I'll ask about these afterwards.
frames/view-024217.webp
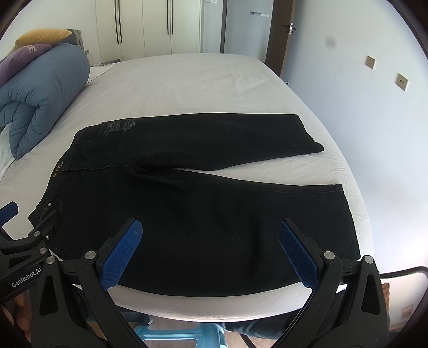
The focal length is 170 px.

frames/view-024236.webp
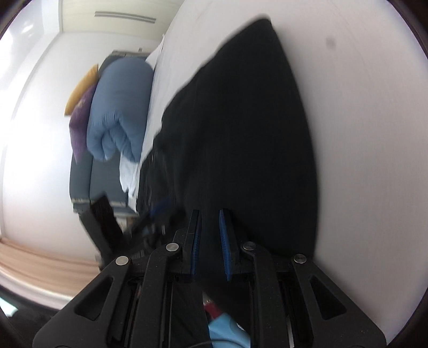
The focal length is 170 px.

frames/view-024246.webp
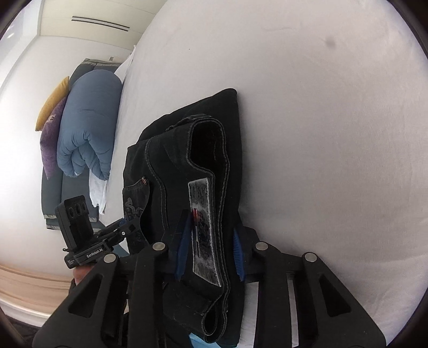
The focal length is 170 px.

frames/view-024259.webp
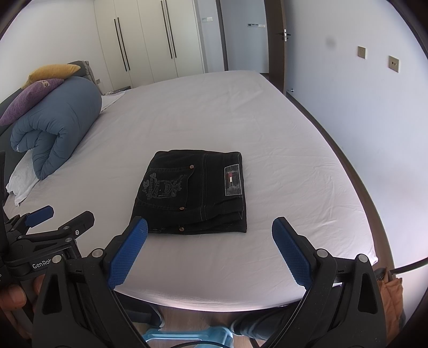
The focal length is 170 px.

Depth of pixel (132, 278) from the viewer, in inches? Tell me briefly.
About 9.3 inches.

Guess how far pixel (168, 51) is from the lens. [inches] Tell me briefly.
76.9 inches.

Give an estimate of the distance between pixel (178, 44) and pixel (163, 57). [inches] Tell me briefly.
Roughly 12.3 inches.

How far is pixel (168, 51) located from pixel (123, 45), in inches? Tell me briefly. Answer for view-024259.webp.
About 32.2 inches.

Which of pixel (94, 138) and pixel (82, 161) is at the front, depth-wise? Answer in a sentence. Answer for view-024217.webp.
Pixel (82, 161) is closer.

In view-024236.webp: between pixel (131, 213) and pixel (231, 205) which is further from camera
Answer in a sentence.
Pixel (131, 213) is further.

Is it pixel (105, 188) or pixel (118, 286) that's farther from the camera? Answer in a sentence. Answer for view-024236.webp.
I think pixel (105, 188).

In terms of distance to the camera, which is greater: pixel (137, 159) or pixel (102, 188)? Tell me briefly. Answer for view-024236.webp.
Farther: pixel (102, 188)

